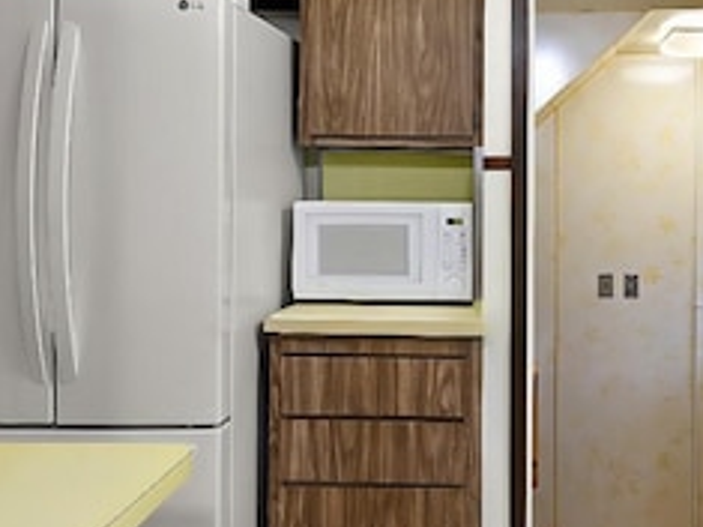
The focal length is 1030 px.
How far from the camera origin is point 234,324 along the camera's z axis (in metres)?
2.65

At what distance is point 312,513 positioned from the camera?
2874mm

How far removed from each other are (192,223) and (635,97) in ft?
8.75

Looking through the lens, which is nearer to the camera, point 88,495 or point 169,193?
point 88,495

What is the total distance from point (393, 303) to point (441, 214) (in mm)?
297

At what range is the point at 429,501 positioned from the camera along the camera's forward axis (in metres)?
2.82

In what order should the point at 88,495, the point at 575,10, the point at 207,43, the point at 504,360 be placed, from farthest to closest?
1. the point at 575,10
2. the point at 504,360
3. the point at 207,43
4. the point at 88,495

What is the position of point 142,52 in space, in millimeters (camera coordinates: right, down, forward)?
(-476, -496, 2481)

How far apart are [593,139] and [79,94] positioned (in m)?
2.70

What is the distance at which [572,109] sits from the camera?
457 cm

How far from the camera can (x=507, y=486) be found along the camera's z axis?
300 cm

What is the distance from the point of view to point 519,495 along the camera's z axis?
9.85 feet

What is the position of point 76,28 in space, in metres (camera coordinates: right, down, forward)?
(-0.62, -0.55, 2.47)

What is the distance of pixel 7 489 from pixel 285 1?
2110 mm

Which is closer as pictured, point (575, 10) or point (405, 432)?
point (405, 432)

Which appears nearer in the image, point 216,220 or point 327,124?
point 216,220

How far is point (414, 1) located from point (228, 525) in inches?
59.5

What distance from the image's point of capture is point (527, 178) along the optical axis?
2955 millimetres

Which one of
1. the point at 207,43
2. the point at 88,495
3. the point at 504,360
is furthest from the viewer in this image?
the point at 504,360

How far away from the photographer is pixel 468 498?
9.20ft

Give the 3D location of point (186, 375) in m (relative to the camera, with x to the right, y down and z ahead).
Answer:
(-0.37, 0.26, 2.56)

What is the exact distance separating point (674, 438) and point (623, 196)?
1.12 meters

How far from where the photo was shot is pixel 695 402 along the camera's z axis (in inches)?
179
